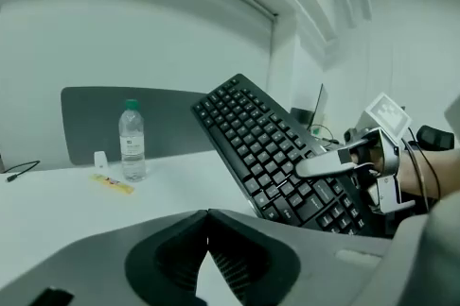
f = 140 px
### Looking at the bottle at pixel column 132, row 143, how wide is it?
approx. 6.0 cm

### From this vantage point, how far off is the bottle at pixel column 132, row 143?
approx. 33.0 cm

